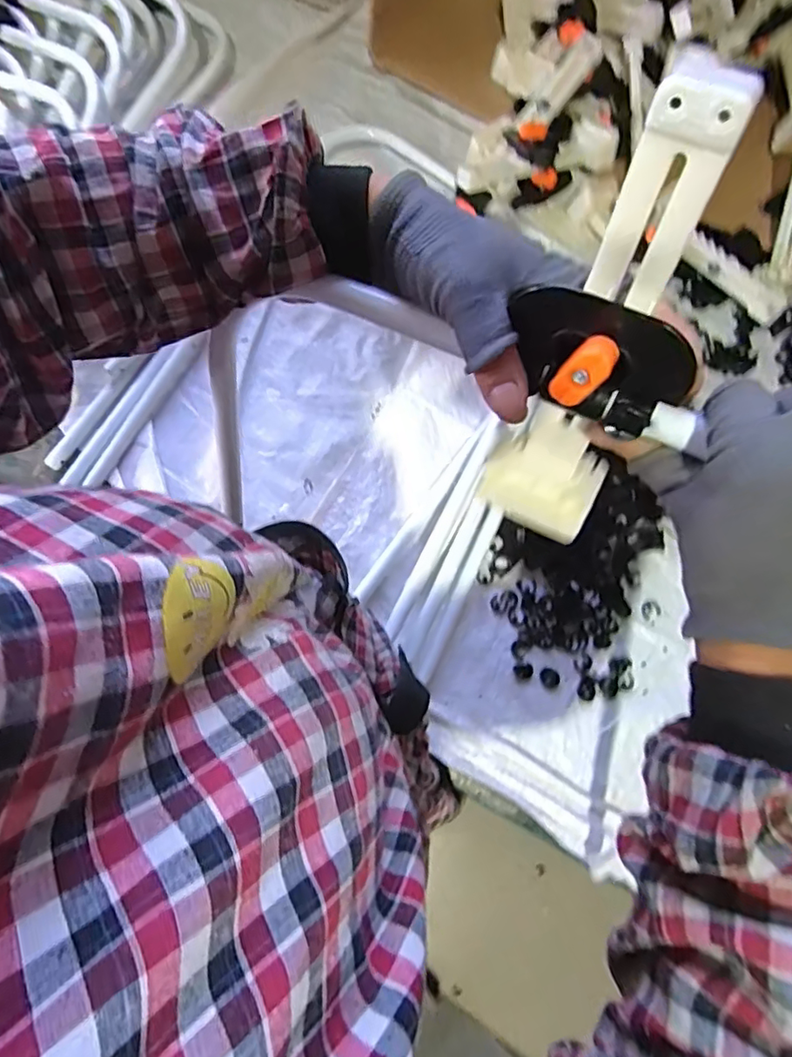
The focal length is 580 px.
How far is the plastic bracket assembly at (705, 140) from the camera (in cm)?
24.8
